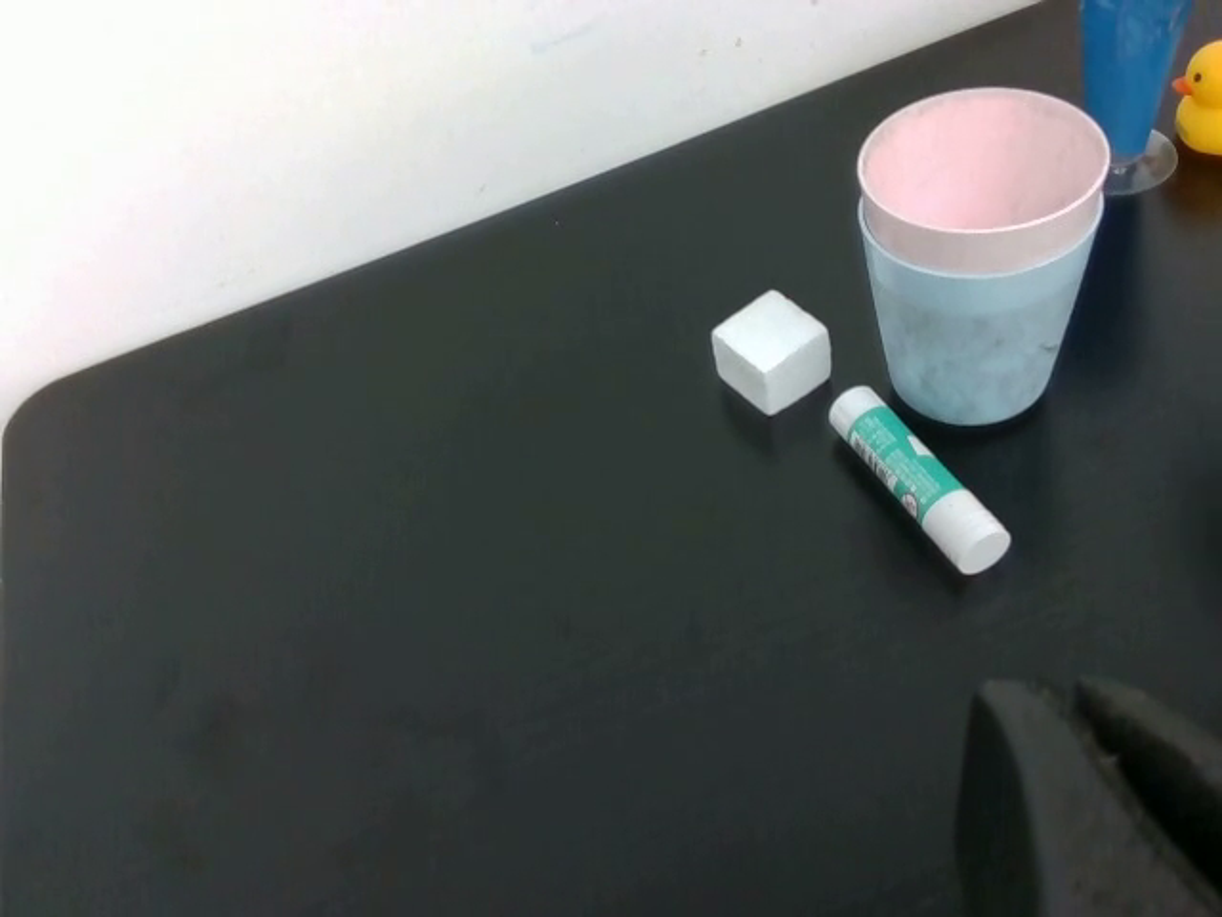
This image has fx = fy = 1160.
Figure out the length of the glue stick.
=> 0.088 meters
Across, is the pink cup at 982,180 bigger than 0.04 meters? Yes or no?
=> yes
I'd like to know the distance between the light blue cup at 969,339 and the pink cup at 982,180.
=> 0.062 meters
